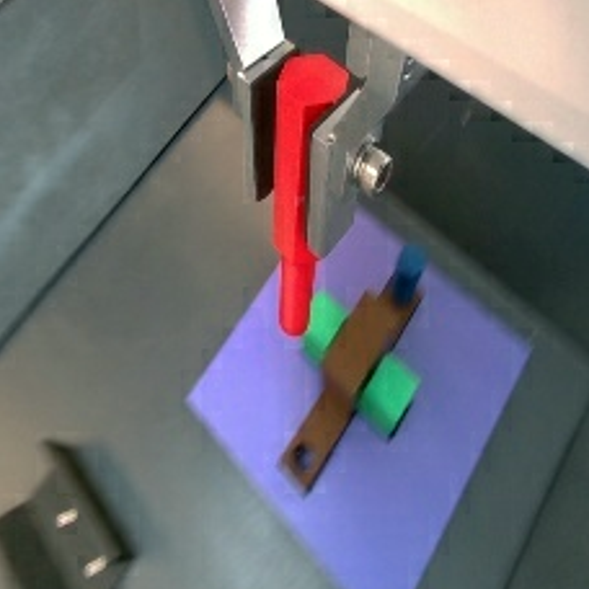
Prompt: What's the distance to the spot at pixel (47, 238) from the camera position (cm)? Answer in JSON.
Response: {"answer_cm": 48.6}

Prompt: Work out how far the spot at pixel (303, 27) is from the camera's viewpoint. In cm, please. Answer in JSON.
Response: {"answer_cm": 46.5}

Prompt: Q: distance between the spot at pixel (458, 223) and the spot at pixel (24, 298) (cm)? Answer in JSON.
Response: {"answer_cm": 52.1}

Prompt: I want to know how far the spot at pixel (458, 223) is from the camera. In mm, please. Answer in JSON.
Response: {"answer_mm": 456}

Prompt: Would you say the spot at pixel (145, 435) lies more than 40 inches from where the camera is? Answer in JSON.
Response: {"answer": false}

